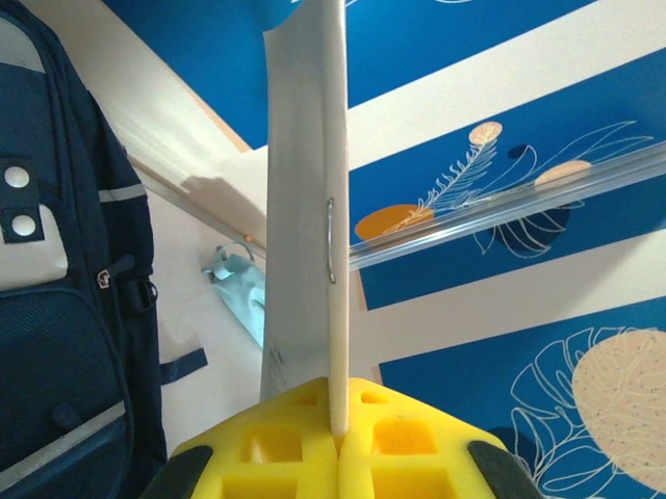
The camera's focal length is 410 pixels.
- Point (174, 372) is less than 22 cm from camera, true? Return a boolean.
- False
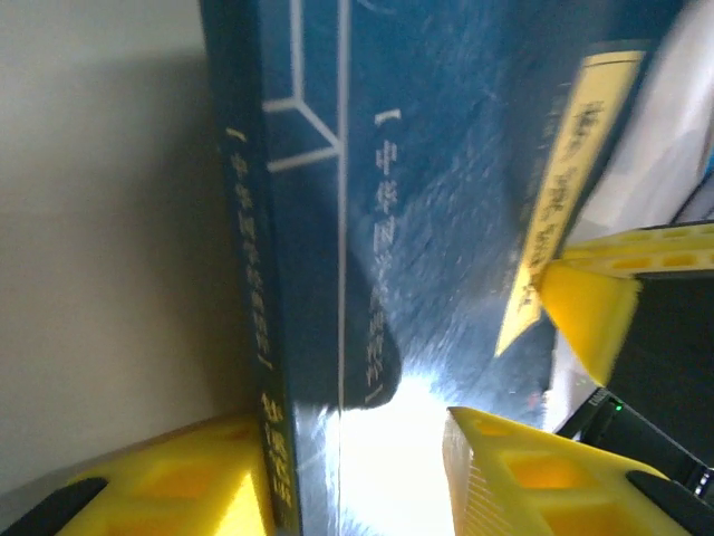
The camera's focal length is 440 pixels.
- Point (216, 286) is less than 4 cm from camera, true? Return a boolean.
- False
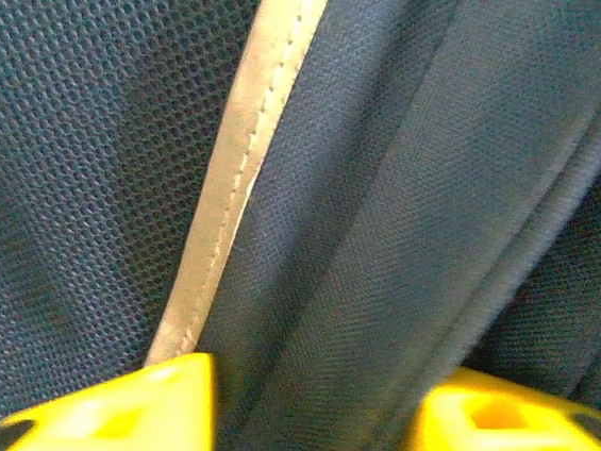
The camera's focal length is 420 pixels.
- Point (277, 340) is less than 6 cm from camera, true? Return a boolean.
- False
